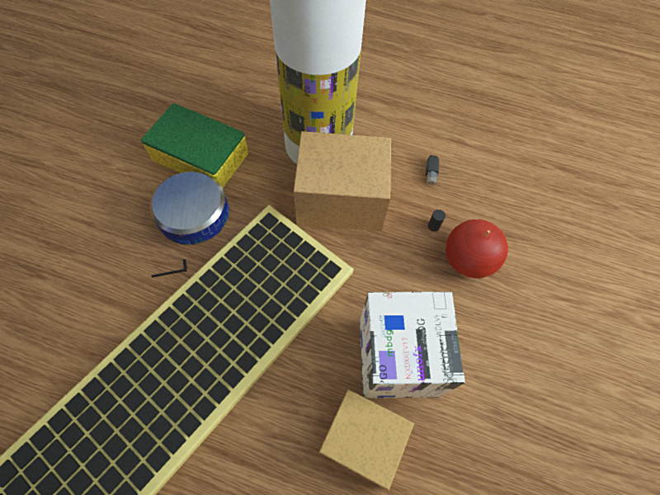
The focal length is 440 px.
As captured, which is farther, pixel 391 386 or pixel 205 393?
pixel 205 393

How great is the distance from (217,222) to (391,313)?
0.231m

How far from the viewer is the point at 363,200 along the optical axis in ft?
1.536

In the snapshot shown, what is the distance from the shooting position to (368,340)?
0.395m

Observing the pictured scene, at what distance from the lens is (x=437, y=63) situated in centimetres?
65.5

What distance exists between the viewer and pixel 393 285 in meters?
0.496

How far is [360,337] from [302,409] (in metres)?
0.095

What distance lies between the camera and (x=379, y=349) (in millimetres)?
374

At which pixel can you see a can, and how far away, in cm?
(190,208), 49.5 cm

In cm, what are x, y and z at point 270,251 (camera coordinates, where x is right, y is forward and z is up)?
(-6.8, 49.6, -0.4)

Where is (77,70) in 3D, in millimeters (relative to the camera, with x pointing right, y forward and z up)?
(-365, 633, 256)

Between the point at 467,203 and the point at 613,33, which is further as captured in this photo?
the point at 613,33

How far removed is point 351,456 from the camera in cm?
38.6

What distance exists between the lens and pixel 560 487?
410mm

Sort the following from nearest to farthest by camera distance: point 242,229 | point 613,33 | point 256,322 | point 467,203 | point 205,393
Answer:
point 205,393 < point 256,322 < point 242,229 < point 467,203 < point 613,33

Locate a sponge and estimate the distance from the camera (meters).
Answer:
[195,143], 0.528 meters

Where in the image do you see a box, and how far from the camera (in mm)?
(367, 439), 393 mm

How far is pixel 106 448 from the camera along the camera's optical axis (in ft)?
1.316

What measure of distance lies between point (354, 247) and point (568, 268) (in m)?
0.250

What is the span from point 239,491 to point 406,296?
0.236 m
